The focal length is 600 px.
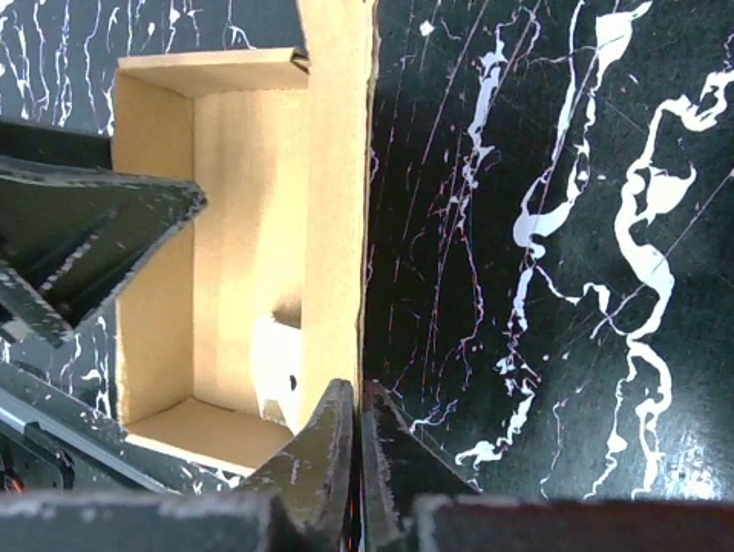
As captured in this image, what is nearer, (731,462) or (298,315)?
(731,462)

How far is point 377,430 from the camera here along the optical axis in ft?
0.343

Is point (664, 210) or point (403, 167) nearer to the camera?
point (664, 210)

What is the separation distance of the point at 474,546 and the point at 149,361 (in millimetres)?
307

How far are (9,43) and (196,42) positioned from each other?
0.674 feet

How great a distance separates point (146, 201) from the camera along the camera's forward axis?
239 mm

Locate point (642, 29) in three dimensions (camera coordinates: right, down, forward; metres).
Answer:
(0.101, -0.090, 0.225)

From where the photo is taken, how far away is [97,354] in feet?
1.371

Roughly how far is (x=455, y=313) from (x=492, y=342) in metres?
0.021

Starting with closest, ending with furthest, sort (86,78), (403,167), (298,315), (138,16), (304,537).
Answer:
(304,537) < (403,167) < (298,315) < (138,16) < (86,78)

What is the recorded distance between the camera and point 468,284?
0.265 meters

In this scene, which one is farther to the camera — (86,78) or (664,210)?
(86,78)

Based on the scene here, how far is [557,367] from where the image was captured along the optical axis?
0.245m

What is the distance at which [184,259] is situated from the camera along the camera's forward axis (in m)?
0.326

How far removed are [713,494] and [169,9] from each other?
1.211 ft

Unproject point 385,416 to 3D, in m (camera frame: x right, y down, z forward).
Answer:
(0.004, 0.027, 0.113)

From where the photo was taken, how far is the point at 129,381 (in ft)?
0.996

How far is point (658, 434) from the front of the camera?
225mm

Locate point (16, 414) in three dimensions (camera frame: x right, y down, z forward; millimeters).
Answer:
(-290, 115, 484)

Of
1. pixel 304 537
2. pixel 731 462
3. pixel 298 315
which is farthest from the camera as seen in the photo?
pixel 298 315

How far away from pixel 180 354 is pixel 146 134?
0.118 m

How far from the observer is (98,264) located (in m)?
0.236

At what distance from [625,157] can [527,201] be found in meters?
0.040
